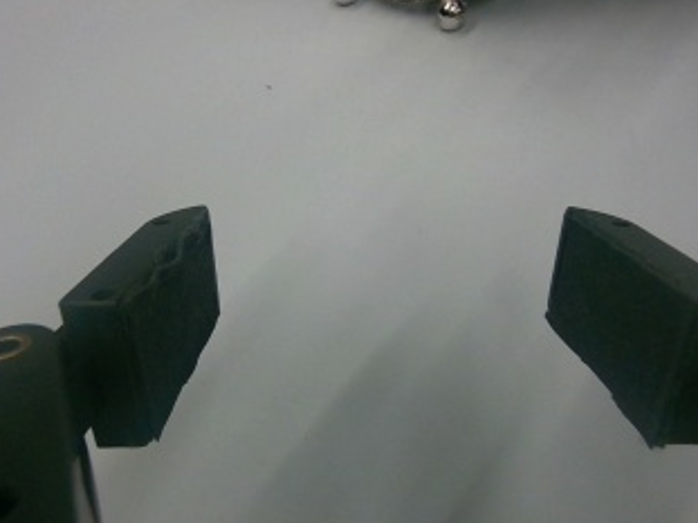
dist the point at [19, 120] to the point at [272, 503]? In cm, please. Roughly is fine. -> My estimate is 21 cm.
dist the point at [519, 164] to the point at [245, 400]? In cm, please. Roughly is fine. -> My estimate is 11 cm.
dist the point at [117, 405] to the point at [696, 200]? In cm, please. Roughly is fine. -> My estimate is 16 cm.
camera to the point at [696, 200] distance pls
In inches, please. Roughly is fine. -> Its depth is about 6 in.
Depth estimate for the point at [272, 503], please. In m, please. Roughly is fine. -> The camera is 0.12 m from the point at [272, 503].
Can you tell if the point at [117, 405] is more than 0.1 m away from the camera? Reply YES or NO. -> NO.
